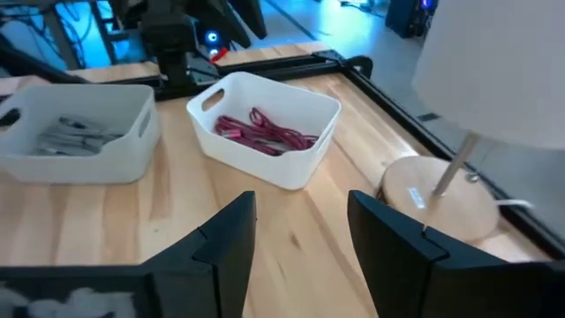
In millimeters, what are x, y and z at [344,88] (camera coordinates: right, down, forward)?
(137, -147, 615)

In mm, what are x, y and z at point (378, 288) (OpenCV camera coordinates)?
(30, 41, 89)

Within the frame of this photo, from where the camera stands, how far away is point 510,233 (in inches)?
14.19

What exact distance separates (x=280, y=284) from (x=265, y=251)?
43 mm

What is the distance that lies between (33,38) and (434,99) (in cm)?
170.7

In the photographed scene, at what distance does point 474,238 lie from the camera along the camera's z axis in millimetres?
315

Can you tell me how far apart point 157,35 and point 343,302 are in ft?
1.542

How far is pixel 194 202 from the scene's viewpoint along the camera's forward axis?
0.379 m

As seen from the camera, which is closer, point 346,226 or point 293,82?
point 346,226

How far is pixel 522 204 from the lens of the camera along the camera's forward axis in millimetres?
366

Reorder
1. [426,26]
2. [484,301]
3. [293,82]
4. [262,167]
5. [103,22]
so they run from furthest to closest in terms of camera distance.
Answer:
[426,26] → [103,22] → [293,82] → [262,167] → [484,301]

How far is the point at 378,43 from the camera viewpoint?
2969 millimetres

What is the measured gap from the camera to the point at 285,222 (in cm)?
36.2

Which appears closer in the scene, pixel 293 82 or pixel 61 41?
pixel 293 82

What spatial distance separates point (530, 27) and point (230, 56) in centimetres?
60.2

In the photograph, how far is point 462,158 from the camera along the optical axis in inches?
12.61

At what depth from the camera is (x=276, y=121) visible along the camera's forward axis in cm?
49.3
